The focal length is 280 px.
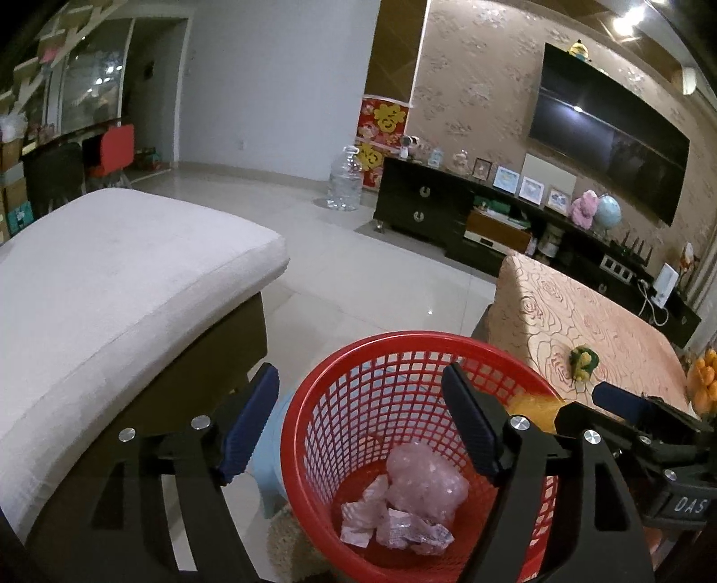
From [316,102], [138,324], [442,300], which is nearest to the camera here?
[138,324]

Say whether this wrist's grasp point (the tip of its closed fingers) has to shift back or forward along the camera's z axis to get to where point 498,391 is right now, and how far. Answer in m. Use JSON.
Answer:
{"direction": "forward", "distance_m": 0.088}

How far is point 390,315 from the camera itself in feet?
3.26

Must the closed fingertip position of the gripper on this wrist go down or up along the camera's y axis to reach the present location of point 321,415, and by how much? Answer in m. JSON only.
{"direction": "down", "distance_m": 0.050}

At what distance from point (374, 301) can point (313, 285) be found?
23.9 cm

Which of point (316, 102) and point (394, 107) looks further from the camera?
point (316, 102)

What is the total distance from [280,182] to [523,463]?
2.41 metres

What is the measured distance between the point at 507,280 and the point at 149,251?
681mm

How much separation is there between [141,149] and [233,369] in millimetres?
4176

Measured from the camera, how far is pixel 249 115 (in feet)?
6.39

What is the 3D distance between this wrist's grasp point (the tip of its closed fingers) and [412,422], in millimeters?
179

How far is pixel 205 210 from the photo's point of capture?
0.44 m

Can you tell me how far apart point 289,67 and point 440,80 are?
1199 mm

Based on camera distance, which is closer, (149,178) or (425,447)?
(425,447)

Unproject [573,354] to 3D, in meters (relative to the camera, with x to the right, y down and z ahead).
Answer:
(0.313, 0.082, 0.309)

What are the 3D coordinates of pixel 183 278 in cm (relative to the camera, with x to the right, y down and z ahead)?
(-21.4, -2.4, 29.0)

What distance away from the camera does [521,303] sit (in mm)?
428

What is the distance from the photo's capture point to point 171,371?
30.4 centimetres

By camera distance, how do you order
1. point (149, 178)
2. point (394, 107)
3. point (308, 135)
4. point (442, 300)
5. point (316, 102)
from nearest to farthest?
point (442, 300), point (394, 107), point (316, 102), point (308, 135), point (149, 178)

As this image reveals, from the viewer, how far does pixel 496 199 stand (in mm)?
1233

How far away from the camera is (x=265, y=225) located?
1.46 metres

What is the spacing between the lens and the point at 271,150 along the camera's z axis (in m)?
2.05

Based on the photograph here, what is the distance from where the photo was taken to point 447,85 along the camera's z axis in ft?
4.27

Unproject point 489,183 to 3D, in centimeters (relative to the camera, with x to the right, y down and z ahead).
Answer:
(67.3, -59.3, 122.6)

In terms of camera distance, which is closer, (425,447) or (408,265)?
(425,447)

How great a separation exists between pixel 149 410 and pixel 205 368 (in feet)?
0.39

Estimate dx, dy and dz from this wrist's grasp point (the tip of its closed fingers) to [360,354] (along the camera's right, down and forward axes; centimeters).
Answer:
(0.2, 0.8, 8.2)
